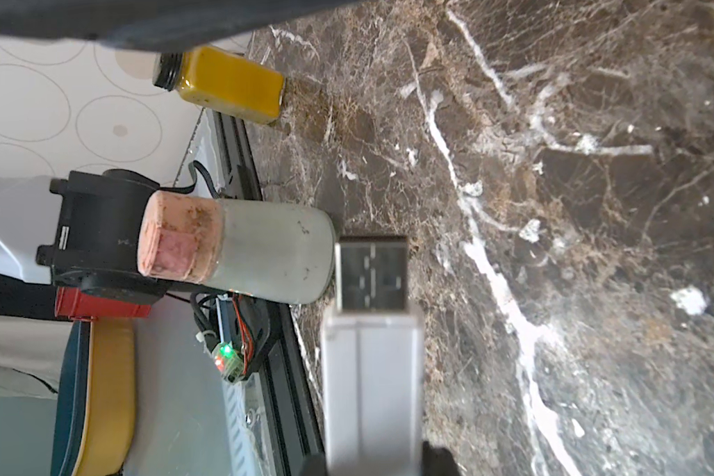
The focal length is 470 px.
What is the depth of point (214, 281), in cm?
28.8
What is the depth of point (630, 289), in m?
0.16
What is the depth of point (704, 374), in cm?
14.0
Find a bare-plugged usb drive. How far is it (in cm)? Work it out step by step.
Position in the image: (372, 333)
Edges: (321, 376), (423, 376)
Size in pixels = 423 - 321 = 102 px
True size ≈ 1.8 cm
Distance = focal length · true size / size in pixels = 470 · 1.8 / 102 = 8.3 cm
